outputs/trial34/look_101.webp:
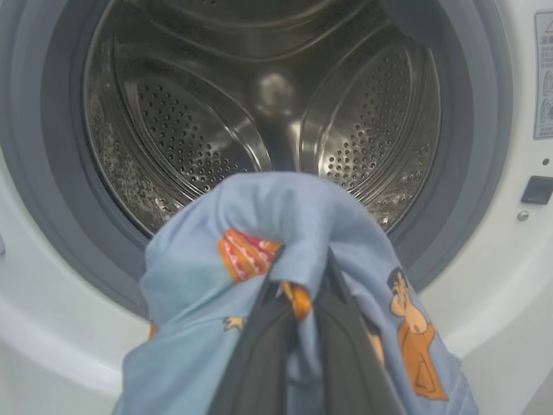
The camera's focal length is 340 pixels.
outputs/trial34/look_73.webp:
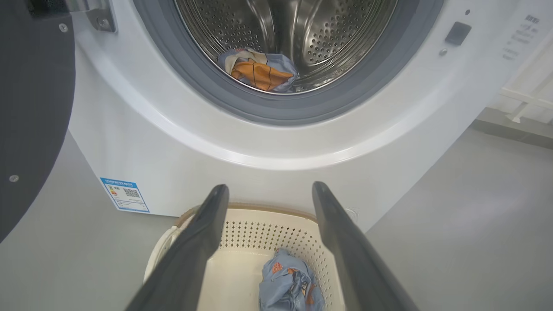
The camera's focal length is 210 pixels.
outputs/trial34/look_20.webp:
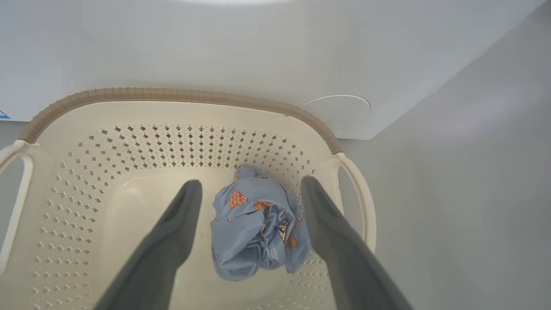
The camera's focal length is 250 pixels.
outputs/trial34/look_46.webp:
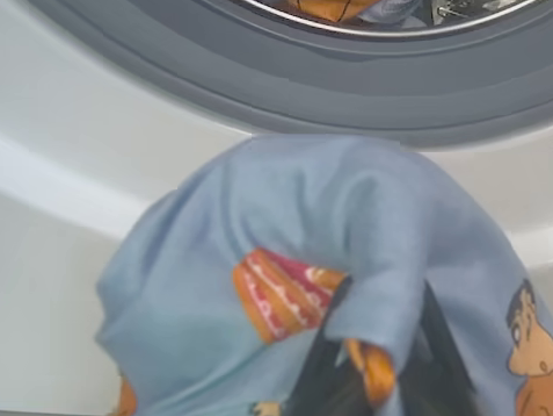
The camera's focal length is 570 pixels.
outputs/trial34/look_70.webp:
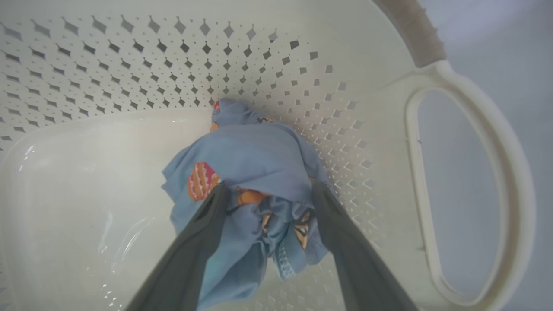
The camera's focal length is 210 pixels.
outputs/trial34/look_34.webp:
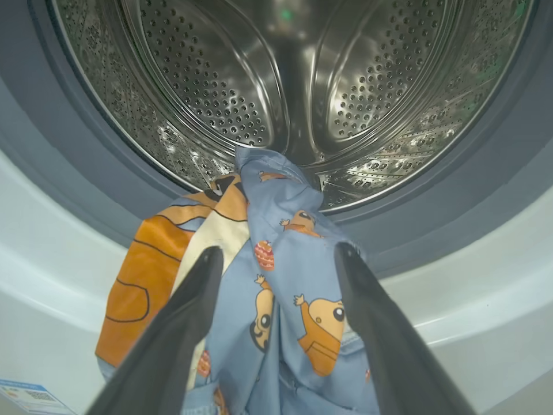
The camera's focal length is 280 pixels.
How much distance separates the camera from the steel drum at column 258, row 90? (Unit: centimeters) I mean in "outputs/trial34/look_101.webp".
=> 44.9 centimetres
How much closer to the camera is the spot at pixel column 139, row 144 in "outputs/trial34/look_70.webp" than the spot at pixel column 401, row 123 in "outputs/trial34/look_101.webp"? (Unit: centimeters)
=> 34.2 centimetres
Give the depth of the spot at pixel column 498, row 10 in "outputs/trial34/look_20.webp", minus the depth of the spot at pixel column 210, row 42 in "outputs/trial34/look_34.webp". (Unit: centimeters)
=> -17.6 centimetres
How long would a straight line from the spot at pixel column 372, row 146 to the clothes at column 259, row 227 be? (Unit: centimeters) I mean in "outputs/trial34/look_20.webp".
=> 26.7 centimetres
